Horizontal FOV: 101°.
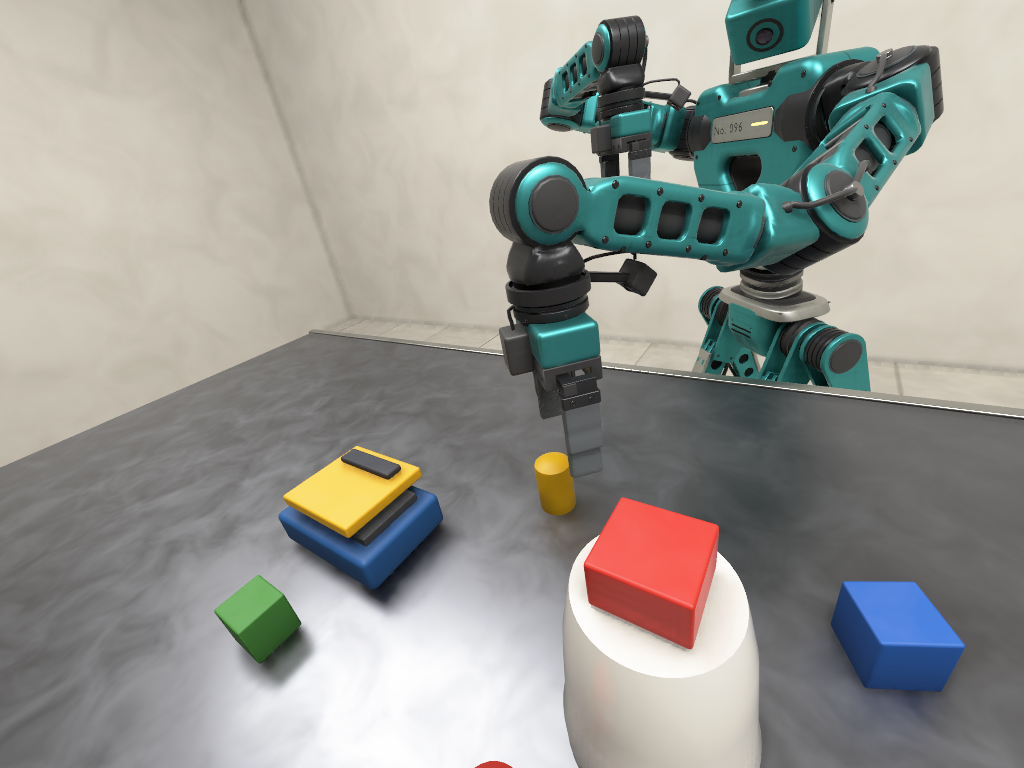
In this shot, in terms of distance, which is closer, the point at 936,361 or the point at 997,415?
the point at 997,415

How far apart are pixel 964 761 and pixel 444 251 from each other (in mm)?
3501

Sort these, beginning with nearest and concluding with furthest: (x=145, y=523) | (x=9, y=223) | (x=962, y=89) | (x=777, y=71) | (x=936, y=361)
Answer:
(x=145, y=523) → (x=777, y=71) → (x=962, y=89) → (x=936, y=361) → (x=9, y=223)

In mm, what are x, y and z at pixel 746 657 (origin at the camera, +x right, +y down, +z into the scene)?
(106, 123, 192)

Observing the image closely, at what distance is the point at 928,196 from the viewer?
5.852 ft

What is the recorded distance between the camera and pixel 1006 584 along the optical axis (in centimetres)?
31.2

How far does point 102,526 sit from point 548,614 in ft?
1.988

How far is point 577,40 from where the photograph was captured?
7.280 ft

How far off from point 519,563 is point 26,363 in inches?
151.36

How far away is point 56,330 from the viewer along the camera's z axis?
2.776 meters

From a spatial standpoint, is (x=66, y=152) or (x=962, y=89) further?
(x=66, y=152)

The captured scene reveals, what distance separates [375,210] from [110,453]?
3312 millimetres

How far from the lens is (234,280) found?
3.585m

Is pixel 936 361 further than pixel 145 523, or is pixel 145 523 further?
pixel 936 361

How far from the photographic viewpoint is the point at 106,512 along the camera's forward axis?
58.7cm

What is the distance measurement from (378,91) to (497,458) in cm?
344.4

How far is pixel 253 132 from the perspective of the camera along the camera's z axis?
355.2 cm

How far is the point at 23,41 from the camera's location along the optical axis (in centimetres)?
250.8

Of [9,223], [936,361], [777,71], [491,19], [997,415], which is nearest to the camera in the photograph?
[997,415]

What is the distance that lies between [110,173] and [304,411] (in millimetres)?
3490

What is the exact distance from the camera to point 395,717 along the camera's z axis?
0.301 metres

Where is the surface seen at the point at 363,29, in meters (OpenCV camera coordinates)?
(-1.003, -2.395, 2.875)

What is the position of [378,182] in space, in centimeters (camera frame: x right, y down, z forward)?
(-108.1, -163.2, 344.6)
